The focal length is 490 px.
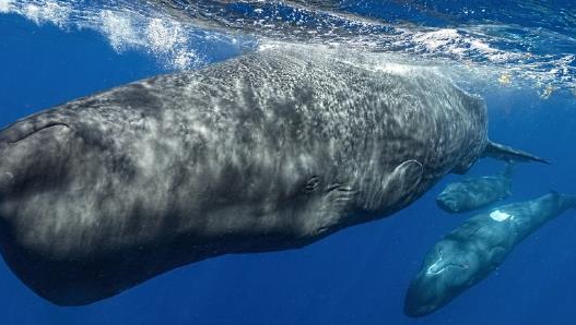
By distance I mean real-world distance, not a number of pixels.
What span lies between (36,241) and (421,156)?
449 centimetres

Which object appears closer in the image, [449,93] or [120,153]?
[120,153]

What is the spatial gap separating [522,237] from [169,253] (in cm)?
1598

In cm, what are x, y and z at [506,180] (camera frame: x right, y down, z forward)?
(739, 61, 1666)

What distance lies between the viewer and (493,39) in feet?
52.0

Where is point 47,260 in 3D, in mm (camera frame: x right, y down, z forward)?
(-1357, 552, 2784)

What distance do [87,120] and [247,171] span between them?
1.21m

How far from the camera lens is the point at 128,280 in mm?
3404

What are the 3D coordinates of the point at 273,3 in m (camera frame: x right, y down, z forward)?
(-0.41, -4.59, 14.19)

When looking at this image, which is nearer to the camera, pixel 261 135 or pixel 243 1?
pixel 261 135

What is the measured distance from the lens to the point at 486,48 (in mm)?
17137

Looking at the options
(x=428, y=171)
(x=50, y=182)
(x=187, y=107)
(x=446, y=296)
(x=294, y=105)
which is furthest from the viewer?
(x=446, y=296)

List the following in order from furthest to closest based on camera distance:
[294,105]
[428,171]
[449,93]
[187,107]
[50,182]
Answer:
[449,93] → [428,171] → [294,105] → [187,107] → [50,182]

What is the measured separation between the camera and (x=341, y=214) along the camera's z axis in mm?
4821

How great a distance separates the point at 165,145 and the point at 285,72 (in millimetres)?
1902

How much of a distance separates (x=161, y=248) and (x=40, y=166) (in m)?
0.97

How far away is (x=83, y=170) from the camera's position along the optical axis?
9.33ft

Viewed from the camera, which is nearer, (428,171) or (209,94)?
(209,94)

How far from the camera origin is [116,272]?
3192mm

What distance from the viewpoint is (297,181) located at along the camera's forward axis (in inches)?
164

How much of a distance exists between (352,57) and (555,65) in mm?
14680

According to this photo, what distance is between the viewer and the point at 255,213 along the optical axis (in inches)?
152

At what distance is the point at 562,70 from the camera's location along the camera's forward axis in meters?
21.2
